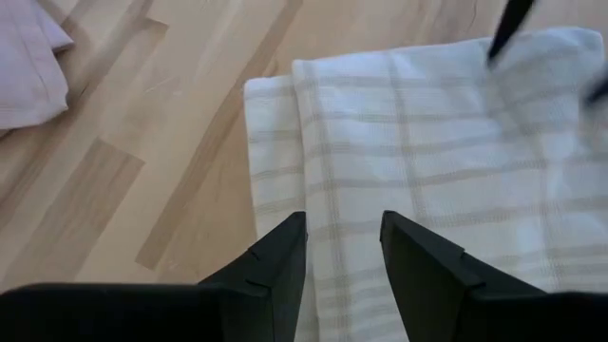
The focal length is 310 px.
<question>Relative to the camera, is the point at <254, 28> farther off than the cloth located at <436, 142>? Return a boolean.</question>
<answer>True</answer>
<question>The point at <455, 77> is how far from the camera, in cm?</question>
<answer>I'd say 19.9 cm.</answer>
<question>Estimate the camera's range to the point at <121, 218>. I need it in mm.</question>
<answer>Around 195 mm.</answer>
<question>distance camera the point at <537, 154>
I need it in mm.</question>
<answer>Looks like 179 mm.</answer>
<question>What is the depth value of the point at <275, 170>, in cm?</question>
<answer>Depth: 19.2 cm.</answer>
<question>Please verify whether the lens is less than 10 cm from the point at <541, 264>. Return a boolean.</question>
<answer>False</answer>
